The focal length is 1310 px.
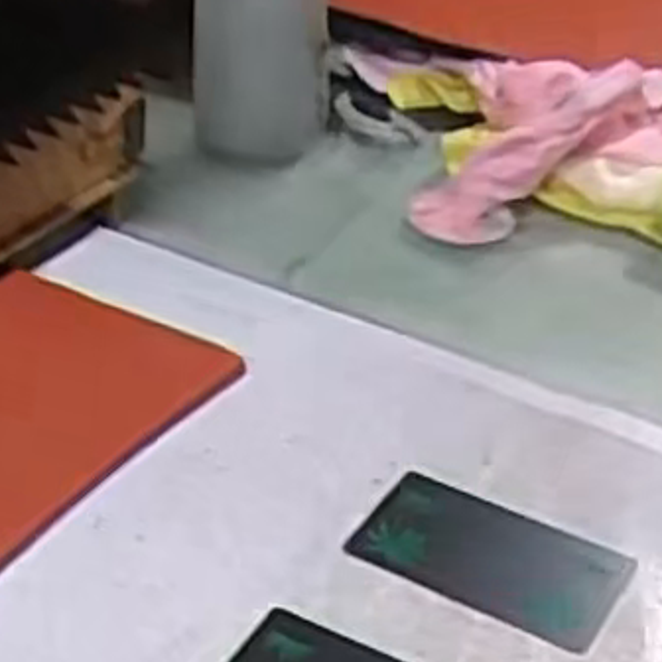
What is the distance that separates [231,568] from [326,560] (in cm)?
3.1

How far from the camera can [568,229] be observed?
626 mm

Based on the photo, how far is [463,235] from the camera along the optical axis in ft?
2.030

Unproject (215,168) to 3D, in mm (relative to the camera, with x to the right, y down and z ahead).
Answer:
(-58, -81, 672)

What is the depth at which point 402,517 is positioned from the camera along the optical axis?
0.446m

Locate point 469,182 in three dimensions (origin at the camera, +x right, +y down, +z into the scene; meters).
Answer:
(0.065, -0.069, 0.627)

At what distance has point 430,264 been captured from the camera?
23.54 inches

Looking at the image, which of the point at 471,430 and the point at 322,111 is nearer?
the point at 471,430

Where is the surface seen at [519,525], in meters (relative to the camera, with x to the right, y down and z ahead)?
(0.065, 0.067, 0.450)

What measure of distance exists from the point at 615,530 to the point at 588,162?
0.236 metres

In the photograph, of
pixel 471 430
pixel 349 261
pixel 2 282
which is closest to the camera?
pixel 471 430

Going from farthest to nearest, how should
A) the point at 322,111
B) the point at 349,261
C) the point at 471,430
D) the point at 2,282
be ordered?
the point at 322,111
the point at 349,261
the point at 2,282
the point at 471,430

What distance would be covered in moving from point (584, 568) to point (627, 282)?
191mm

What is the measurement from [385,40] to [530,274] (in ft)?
0.761

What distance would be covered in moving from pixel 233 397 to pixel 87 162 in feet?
0.530

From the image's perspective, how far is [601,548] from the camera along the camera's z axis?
439 mm

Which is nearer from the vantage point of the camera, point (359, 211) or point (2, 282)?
point (2, 282)

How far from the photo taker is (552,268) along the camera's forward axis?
59.8 centimetres

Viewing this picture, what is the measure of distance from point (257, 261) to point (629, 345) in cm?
16.8

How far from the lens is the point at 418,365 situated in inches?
21.07

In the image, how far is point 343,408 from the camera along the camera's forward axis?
49.8 centimetres

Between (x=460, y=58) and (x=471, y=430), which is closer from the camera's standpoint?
(x=471, y=430)

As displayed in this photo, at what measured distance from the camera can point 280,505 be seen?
452 millimetres
